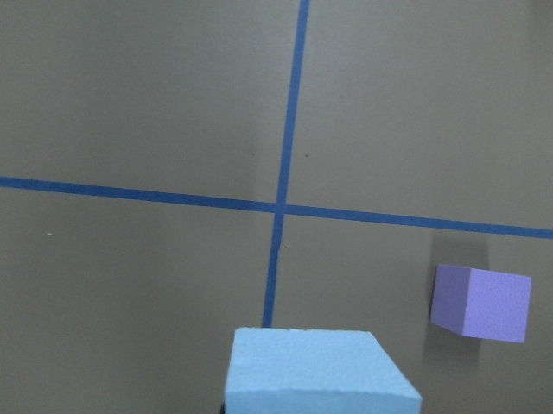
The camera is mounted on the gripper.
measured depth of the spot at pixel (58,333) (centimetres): 36.8
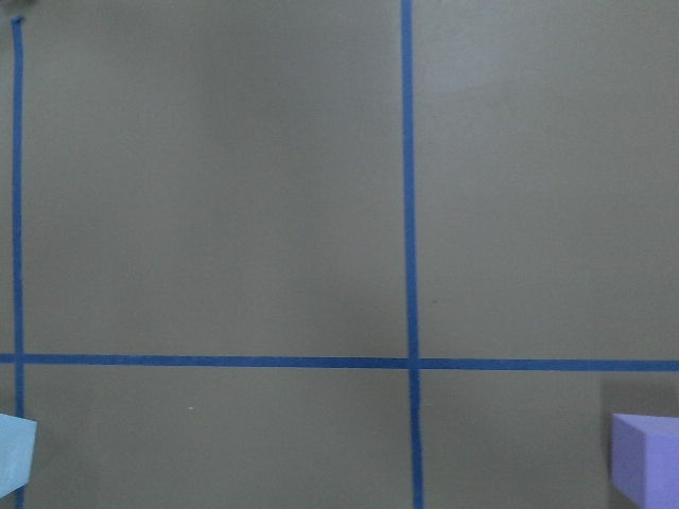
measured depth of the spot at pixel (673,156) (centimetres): 43.2
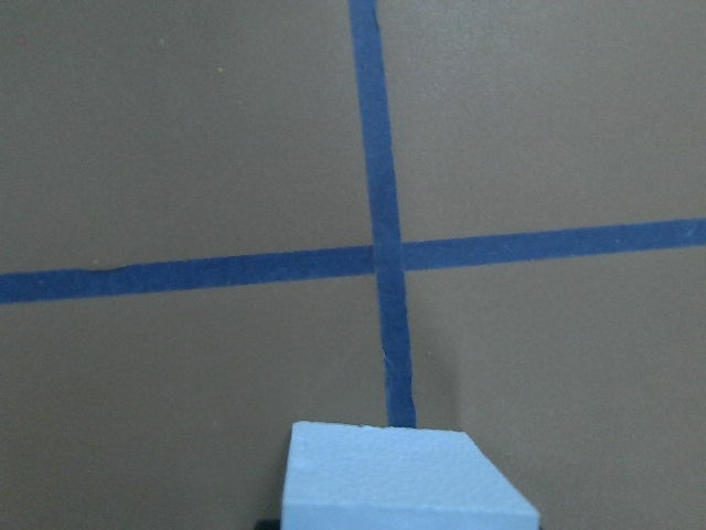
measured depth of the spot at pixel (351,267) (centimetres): 17.5
